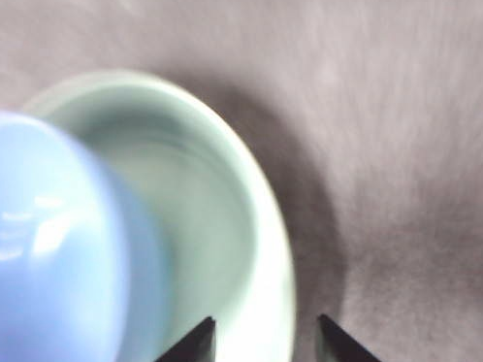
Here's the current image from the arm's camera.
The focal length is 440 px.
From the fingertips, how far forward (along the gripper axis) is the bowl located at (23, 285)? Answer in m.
around 0.087 m
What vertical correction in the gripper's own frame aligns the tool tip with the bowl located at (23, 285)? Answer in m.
down 0.033 m
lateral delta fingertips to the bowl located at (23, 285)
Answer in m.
left 0.118 m
